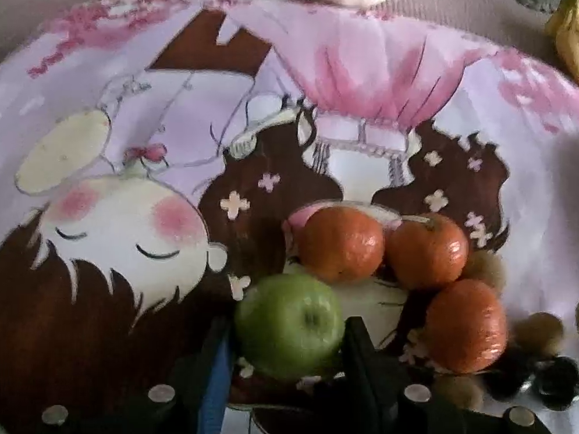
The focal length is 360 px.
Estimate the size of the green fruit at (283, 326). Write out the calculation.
True span ≈ 3.7 cm
Opposite edges: (234, 333), (344, 319)
Apparent span = √((344 − 234)² + (333 − 319)²) = 111 px
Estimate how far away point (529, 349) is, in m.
0.145
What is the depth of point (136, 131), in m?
0.193
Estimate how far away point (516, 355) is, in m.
0.135
